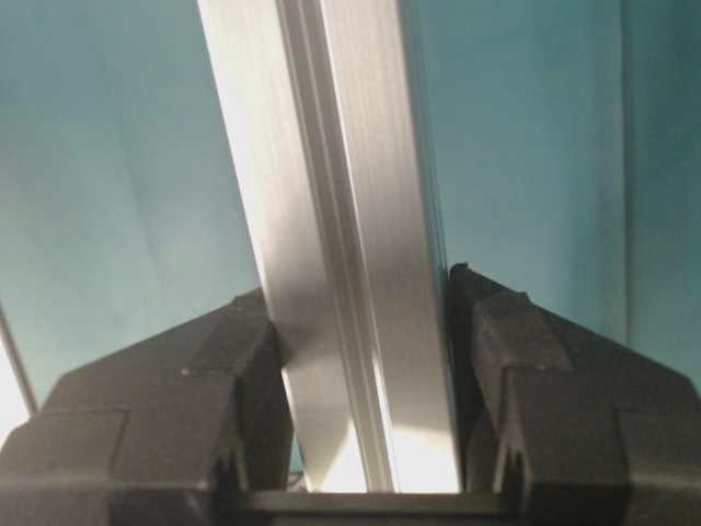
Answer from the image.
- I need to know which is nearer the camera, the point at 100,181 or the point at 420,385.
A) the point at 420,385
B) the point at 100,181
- A
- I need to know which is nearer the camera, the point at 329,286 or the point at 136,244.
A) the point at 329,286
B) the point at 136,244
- A
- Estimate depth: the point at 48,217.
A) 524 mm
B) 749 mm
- A
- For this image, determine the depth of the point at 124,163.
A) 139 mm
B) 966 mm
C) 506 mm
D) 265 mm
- C
